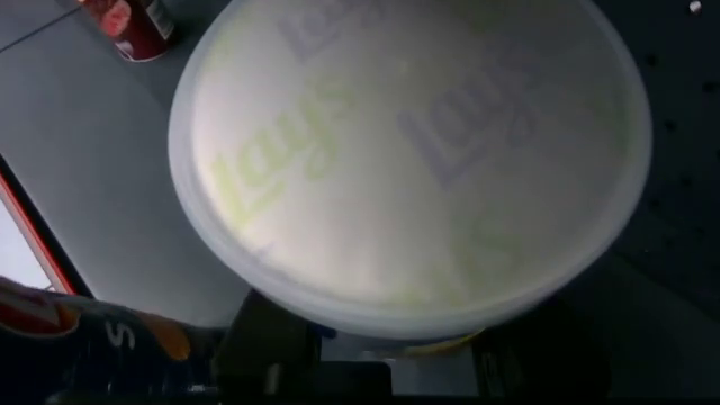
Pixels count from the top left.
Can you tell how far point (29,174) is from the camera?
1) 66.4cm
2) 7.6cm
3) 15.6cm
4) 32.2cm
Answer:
4) 32.2cm
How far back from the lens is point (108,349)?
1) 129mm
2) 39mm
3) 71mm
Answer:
1) 129mm
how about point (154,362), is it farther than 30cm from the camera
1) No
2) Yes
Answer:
1) No
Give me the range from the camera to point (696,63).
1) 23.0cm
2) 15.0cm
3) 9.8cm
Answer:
2) 15.0cm
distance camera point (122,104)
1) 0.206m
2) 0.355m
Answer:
2) 0.355m
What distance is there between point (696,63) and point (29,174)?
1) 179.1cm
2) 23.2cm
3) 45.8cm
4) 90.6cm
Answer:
3) 45.8cm
